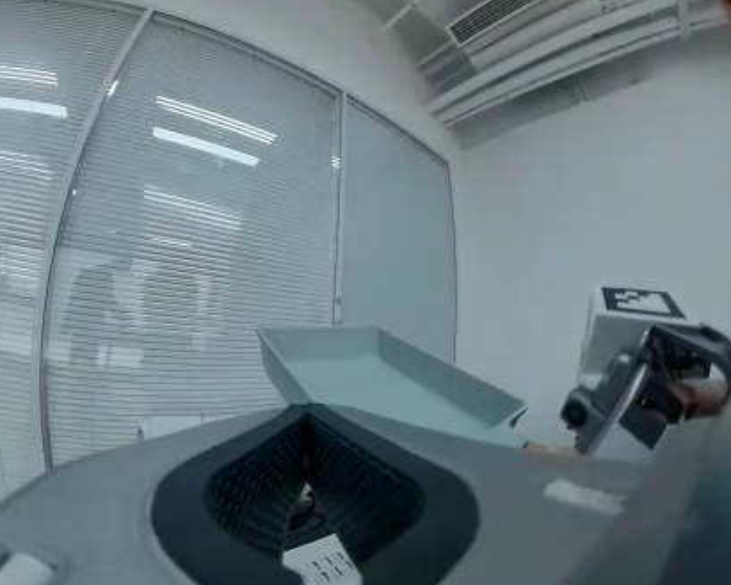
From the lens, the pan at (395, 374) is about 30.2 centimeters away.
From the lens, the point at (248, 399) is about 89.5 centimeters away.
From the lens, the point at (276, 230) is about 100.8 centimeters away.
